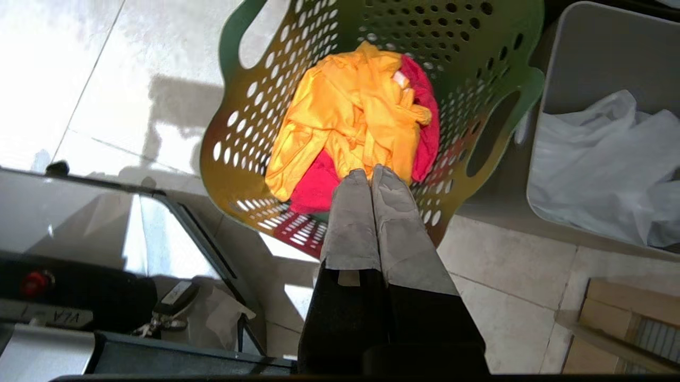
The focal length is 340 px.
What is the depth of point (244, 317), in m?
0.410
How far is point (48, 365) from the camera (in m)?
0.210
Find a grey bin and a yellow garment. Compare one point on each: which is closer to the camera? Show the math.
Grey bin: pixel (600, 58), depth ≈ 44.1 cm
Yellow garment: pixel (346, 116), depth ≈ 52.4 cm
Depths: 44.1 < 52.4
Answer: grey bin
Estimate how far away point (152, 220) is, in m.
0.390
